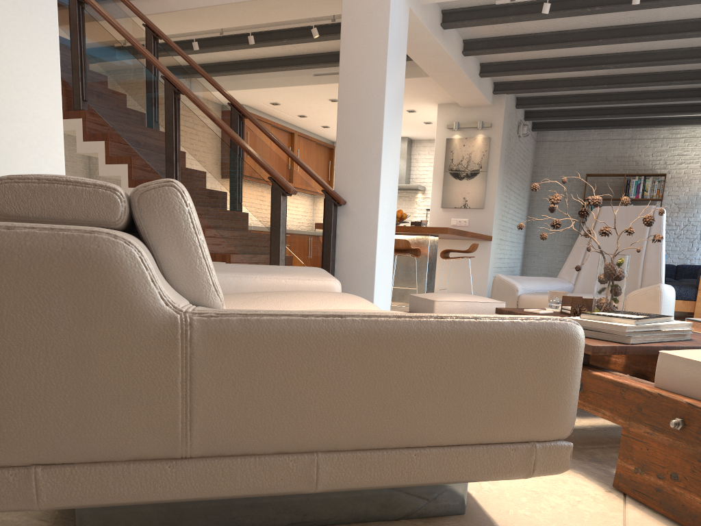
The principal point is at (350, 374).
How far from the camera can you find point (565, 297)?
2.76m

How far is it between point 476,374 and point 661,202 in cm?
1120

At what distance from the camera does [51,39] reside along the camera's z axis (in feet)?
7.14

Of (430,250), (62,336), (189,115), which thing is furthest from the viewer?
(430,250)

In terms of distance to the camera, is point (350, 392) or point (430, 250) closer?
point (350, 392)

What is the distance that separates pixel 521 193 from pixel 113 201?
1066cm

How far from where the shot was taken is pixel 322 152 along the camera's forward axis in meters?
12.3

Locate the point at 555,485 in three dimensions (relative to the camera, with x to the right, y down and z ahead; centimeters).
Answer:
(58, 32, 170)

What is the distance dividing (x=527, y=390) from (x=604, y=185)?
1150cm

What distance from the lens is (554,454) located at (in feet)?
3.97

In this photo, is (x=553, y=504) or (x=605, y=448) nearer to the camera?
(x=553, y=504)

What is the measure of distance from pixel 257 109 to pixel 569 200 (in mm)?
6055

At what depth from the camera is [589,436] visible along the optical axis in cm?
220

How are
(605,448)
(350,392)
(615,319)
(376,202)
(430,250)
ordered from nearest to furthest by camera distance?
(350,392) < (615,319) < (605,448) < (376,202) < (430,250)

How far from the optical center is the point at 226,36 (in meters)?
7.08

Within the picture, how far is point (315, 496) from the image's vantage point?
136cm

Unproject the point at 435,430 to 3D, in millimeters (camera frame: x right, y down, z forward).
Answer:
(159, 106, 1123)

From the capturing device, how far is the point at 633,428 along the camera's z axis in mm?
1622

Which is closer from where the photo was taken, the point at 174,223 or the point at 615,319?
the point at 174,223

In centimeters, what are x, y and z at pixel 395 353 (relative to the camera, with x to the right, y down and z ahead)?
(8, -4, 107)

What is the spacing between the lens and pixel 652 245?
3.75 meters

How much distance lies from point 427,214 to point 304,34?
572 cm

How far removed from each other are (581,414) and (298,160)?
382 cm
